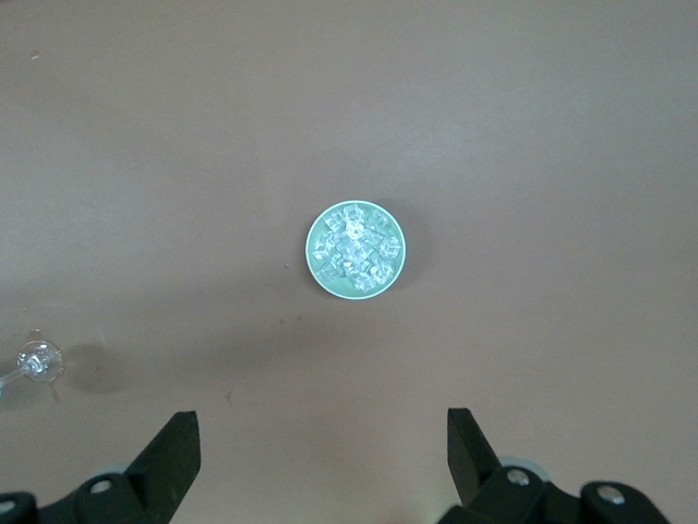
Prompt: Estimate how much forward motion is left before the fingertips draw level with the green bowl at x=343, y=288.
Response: approximately 429 mm

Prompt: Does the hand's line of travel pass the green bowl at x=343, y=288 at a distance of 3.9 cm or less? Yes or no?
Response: yes

